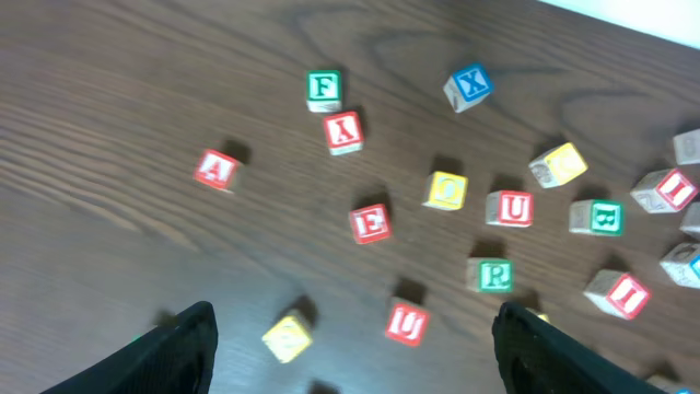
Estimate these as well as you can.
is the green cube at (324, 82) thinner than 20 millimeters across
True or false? false
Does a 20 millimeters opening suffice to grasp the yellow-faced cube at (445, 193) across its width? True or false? false
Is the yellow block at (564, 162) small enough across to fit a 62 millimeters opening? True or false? true
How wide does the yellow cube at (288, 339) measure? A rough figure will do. Around 36 millimeters across.
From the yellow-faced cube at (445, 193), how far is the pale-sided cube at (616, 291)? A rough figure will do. Approximately 173 millimeters.
